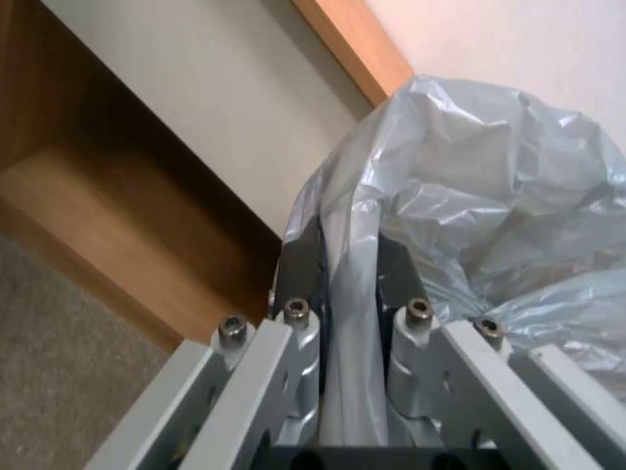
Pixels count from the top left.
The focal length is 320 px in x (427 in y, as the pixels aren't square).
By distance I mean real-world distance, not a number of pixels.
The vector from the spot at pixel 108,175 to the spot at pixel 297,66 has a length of 37.9 cm.
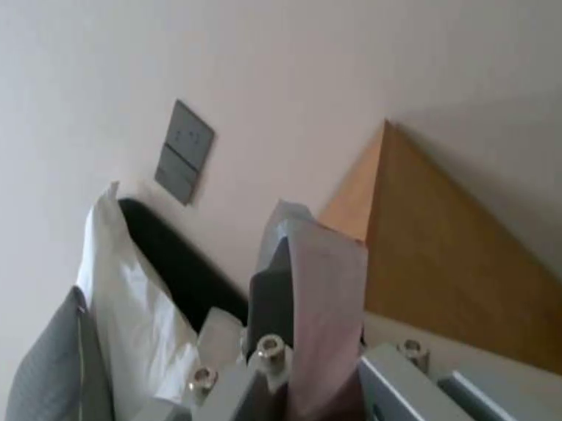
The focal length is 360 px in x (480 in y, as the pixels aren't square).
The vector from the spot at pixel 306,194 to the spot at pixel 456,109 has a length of 27.6 cm.
